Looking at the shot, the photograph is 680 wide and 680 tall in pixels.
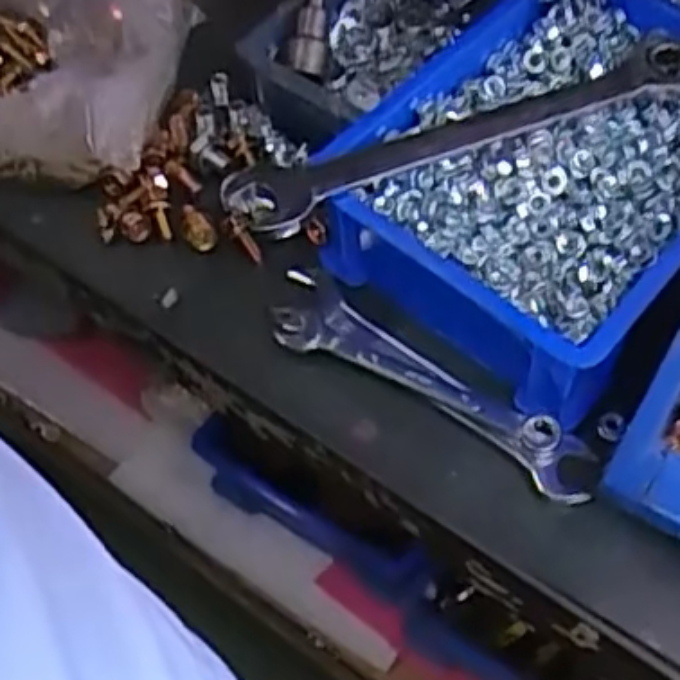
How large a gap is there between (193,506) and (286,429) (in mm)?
450

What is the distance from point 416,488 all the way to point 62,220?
0.705 ft

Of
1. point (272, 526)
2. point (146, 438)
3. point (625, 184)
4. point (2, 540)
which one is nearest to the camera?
point (2, 540)

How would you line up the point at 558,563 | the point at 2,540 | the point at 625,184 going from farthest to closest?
the point at 625,184, the point at 558,563, the point at 2,540

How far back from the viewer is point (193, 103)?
49.5cm

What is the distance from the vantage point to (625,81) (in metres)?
0.439

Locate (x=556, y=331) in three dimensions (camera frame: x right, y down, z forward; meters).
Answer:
(0.082, -0.003, 0.377)

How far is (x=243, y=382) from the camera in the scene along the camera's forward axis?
0.423m

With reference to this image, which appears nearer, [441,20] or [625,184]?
[625,184]

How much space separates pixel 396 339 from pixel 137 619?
9.33 inches

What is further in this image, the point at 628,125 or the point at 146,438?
the point at 146,438

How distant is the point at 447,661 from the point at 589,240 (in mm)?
426

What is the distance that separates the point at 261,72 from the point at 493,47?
4.33 inches

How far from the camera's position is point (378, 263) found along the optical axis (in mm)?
468

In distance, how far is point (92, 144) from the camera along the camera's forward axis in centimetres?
41.8

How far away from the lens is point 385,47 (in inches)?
19.69

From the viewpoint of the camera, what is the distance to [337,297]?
44.2 cm

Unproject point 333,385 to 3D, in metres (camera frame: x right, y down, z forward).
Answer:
(-0.003, 0.019, 0.429)

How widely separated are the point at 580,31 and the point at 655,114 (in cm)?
6.1

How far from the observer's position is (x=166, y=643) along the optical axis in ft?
0.737

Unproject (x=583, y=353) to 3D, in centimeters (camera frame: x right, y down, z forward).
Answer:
(9.0, 0.5, 36.7)

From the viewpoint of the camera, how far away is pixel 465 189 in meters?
0.417

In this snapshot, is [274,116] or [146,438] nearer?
[274,116]
